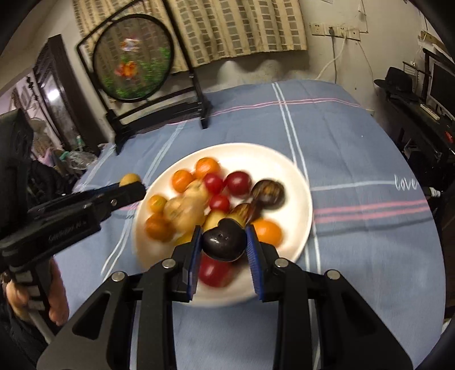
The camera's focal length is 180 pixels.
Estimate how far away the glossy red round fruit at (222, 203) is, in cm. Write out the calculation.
Actual size ≈ 2.8 cm
Opposite edges: (210, 200), (230, 205)
Size in pixels = √((230 − 210)² + (205 − 200)²) = 21 px
Depth = focal length × actual size / size in pixels = 180 × 2.8 / 21 = 24.0 cm
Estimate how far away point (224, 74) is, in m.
0.941
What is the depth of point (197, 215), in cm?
18.8
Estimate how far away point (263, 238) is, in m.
0.180
